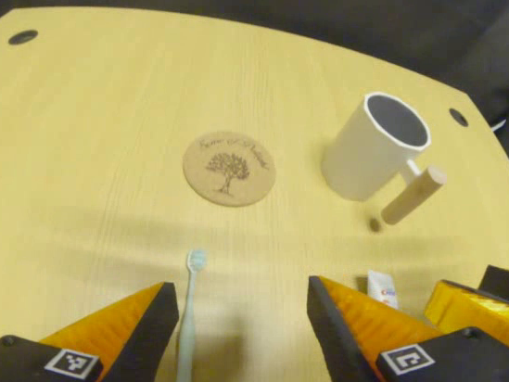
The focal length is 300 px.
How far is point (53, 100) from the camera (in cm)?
31.4
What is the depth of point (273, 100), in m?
0.404
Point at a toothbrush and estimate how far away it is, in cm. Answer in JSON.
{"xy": [196, 261], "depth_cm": 24.1}
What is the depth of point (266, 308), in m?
0.228
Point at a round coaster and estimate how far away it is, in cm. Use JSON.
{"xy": [228, 166], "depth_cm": 31.2}
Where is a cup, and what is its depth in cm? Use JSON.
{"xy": [381, 141], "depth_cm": 26.3}
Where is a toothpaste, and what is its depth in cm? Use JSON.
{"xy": [381, 286], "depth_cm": 23.3}
